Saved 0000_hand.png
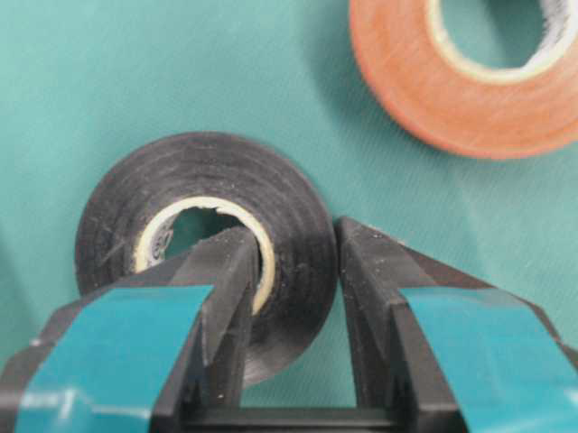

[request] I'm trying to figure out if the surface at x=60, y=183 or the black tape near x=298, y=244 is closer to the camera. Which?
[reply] Going with the black tape near x=298, y=244.
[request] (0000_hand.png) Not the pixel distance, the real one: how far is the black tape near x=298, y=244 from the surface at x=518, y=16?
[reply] About 0.086 m.
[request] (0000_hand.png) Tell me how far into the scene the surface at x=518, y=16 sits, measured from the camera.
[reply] Depth: 0.155 m.
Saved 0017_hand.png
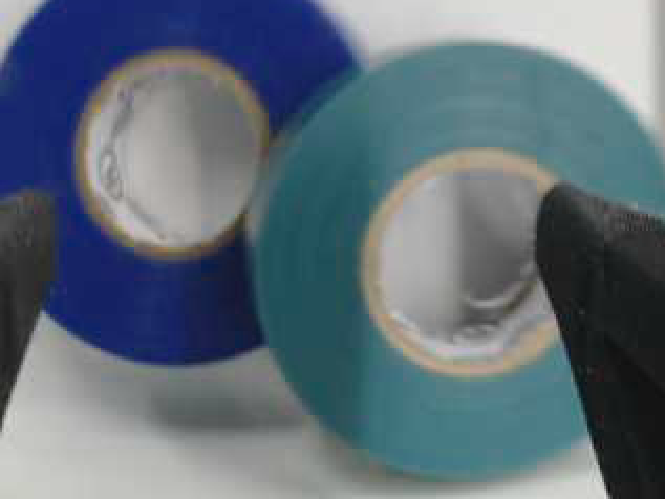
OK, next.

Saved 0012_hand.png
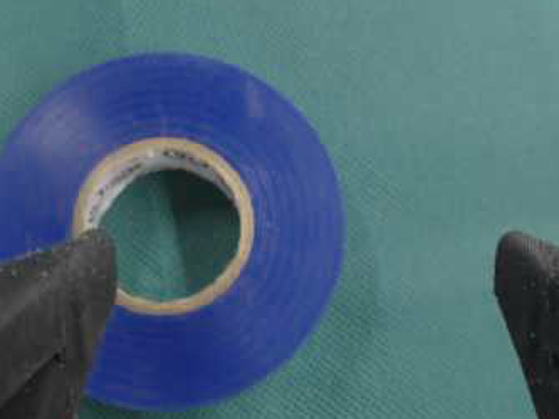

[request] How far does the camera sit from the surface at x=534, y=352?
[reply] Its depth is about 0.149 m.
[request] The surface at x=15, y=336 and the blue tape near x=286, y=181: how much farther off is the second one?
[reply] My estimate is 0.093 m.
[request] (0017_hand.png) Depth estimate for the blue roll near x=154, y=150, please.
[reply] 0.245 m from the camera.
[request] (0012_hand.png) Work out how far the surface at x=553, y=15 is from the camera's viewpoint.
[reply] The camera is 0.248 m from the surface at x=553, y=15.
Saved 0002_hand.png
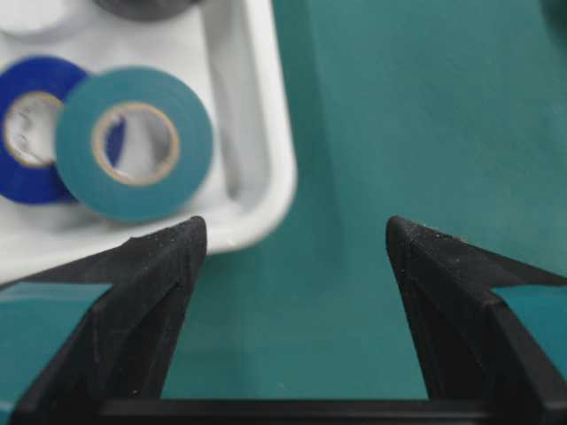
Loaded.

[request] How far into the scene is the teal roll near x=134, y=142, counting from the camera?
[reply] Approximately 0.286 m.
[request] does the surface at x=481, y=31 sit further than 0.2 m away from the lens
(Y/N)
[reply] Y.
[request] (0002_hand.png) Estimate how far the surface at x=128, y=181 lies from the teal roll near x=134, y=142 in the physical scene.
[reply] Roughly 0.037 m.
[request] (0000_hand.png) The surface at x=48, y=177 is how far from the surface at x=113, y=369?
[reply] That's roughly 0.110 m.
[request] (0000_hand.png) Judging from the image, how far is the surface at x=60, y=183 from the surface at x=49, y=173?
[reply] About 0.004 m, straight-line.
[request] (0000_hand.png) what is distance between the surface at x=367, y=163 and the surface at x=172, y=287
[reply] 0.078 m
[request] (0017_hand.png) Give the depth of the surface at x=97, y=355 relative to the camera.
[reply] Somewhere near 0.257 m.
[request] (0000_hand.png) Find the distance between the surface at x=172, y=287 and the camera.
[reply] The camera is 0.106 m from the surface at x=172, y=287.
